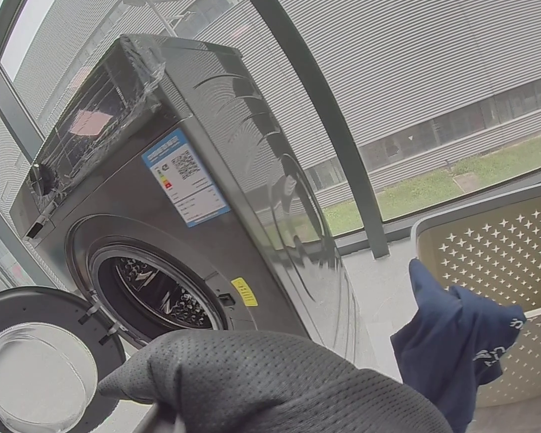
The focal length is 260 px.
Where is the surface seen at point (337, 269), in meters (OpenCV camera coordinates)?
(0.165, 0.126, 0.633)

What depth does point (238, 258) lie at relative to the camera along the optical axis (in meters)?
0.326

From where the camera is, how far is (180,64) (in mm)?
285

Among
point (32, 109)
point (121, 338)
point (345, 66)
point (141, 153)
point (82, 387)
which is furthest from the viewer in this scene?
point (32, 109)

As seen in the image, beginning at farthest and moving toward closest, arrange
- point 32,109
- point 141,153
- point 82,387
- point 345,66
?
point 32,109 → point 345,66 → point 82,387 → point 141,153

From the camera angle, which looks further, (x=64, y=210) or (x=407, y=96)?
(x=407, y=96)

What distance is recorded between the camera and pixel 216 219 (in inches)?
11.93

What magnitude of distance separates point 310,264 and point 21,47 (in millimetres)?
1891

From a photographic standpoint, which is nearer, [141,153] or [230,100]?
[141,153]

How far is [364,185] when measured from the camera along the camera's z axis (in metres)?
0.896

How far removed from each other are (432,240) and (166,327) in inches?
25.50

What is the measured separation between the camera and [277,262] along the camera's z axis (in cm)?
33.6

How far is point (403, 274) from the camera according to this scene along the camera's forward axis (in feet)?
2.905

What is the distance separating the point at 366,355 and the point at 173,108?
76.4 centimetres

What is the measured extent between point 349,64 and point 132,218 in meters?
0.888

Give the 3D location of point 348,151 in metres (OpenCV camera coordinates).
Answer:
(0.259, -0.211, 0.855)

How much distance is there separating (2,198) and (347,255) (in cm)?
286.9

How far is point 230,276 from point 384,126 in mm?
865

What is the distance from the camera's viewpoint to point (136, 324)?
54.0 cm

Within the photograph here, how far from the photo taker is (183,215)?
310 millimetres

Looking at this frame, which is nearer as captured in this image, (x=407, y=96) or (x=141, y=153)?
(x=141, y=153)

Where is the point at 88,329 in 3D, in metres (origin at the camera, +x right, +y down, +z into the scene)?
(-0.424, 0.272, 0.476)

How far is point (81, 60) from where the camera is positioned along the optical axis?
36.70 inches
